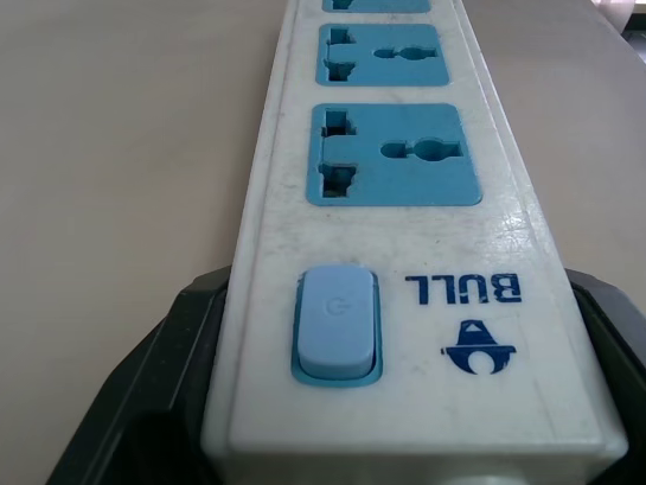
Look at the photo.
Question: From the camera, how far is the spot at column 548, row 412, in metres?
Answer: That's 0.059m.

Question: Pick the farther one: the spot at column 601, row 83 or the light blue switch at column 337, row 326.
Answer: The spot at column 601, row 83 is further.

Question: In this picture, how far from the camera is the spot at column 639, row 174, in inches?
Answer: Around 5.4in.

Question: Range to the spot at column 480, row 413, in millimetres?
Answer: Close to 59mm.

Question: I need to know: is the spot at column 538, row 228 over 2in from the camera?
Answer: Yep.

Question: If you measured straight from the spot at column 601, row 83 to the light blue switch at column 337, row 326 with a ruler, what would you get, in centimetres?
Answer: ~16.3cm

